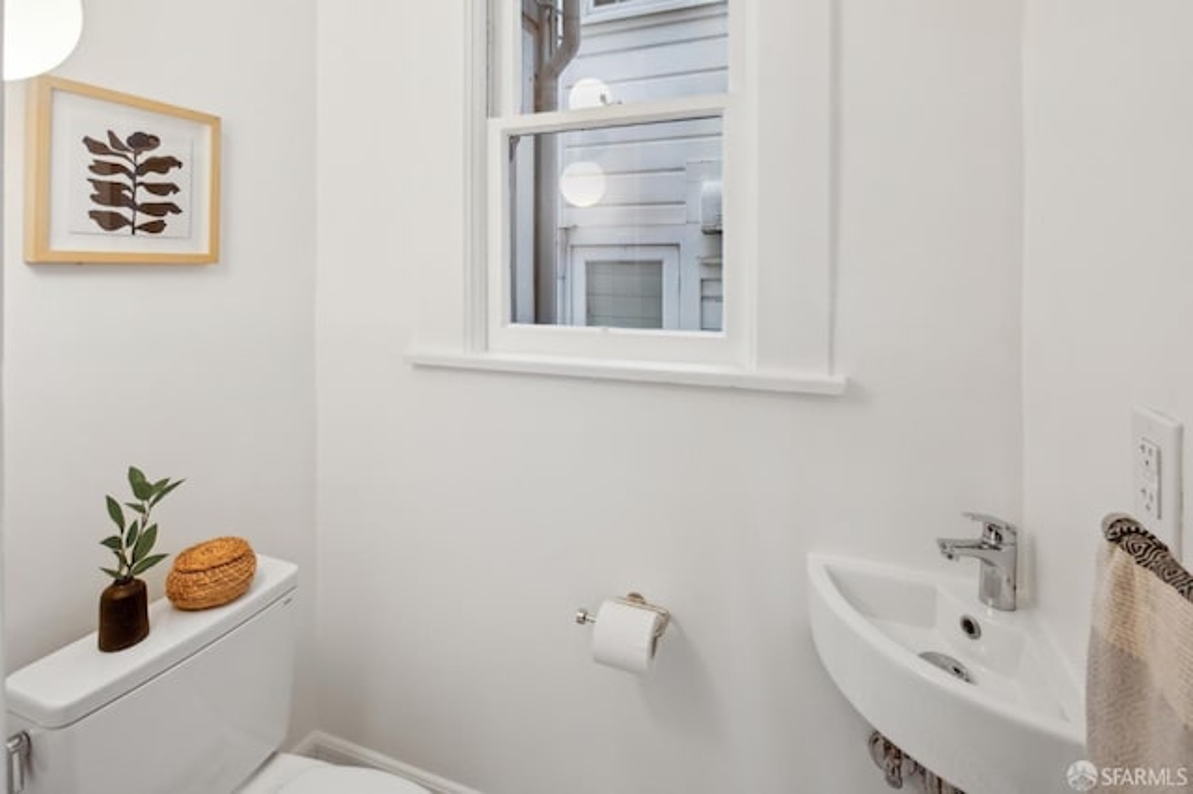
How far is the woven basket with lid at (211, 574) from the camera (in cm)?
118.7
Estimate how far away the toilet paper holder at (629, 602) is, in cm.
133.2
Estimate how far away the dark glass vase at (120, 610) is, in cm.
106.5
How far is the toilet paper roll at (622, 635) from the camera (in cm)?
126.9
